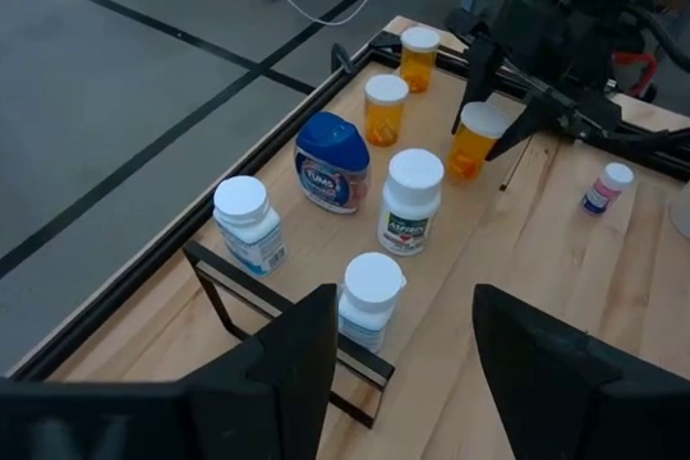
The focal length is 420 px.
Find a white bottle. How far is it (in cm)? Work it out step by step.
Location: (248, 221)
Edge pixels: (226, 237), (276, 212)
Apparent size = √((276 − 226)² + (237 − 212)²) = 56 px
True size ≈ 4.5 cm
Distance from the camera = focal length × true size / apparent size = 420 × 4.5 / 56 = 33.8 cm
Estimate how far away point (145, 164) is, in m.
1.714
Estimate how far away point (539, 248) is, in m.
0.586
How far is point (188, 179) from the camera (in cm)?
168.0
